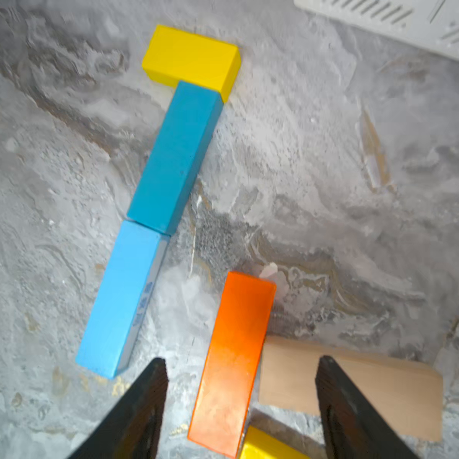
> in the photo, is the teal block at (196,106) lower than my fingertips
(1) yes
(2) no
(2) no
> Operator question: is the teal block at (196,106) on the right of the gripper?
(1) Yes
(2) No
(2) No
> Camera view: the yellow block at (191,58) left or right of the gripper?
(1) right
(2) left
(2) left
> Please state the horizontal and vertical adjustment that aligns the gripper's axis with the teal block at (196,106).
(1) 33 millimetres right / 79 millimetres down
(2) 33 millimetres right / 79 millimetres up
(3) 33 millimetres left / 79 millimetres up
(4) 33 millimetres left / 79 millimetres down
(3) 33 millimetres left / 79 millimetres up
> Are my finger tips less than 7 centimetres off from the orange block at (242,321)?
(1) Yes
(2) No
(1) Yes
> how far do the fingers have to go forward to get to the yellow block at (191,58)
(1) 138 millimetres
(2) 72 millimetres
(1) 138 millimetres
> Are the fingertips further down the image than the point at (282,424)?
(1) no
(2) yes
(1) no
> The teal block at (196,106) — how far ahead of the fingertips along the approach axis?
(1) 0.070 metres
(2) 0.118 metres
(2) 0.118 metres
